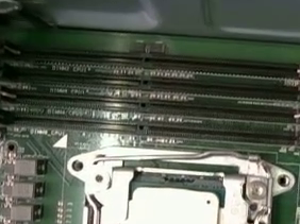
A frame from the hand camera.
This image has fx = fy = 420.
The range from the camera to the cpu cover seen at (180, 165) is 19.0 centimetres.
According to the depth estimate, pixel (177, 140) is 19.2 centimetres from the camera.
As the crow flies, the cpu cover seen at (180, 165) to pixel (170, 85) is 3.6 centimetres.
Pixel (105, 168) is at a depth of 19.2 centimetres.
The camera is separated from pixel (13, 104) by 20.6 centimetres.
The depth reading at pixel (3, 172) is 20.6 centimetres.
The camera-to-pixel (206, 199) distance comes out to 17.9 centimetres.
